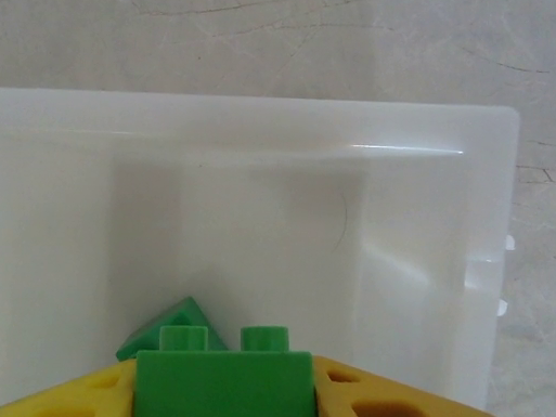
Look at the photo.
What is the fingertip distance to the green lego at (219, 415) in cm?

2.0 cm.

